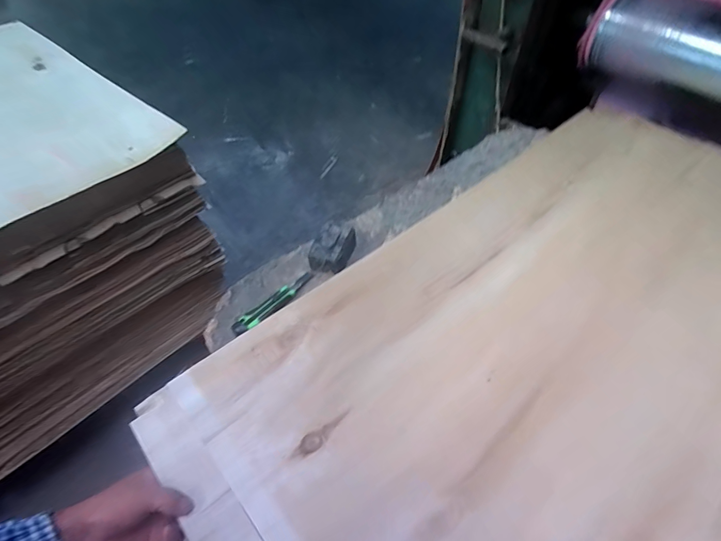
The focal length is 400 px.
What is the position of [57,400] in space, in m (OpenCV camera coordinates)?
(-0.848, 0.363, 1.110)

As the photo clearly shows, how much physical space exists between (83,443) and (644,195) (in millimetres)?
1627

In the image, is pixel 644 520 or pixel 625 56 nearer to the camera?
pixel 644 520

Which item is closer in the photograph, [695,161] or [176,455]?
[176,455]

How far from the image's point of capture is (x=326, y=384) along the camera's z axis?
21.04 inches

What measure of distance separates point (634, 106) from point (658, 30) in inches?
13.08

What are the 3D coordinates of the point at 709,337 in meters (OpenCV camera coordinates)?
(0.539, 0.104, 0.613)

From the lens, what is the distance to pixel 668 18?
959 millimetres

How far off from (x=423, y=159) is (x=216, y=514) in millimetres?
2181

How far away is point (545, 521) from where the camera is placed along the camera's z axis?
44.8 cm

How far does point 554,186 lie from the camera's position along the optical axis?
885mm

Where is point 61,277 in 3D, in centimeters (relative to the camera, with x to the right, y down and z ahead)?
(-70.6, 1.8, 93.8)

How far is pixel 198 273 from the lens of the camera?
126.6 cm

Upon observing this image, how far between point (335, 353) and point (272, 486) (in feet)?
0.612

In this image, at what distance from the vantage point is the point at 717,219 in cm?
77.2

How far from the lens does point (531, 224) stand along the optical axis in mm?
808

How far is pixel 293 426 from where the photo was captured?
48.9cm

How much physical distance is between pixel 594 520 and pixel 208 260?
45.27 inches

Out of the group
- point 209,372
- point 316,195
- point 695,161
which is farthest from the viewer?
point 316,195

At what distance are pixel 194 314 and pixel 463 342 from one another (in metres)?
1.059

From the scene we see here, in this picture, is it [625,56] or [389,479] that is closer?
[389,479]

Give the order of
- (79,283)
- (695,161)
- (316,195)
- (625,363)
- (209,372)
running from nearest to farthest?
(209,372), (625,363), (695,161), (79,283), (316,195)

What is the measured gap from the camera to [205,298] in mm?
1380
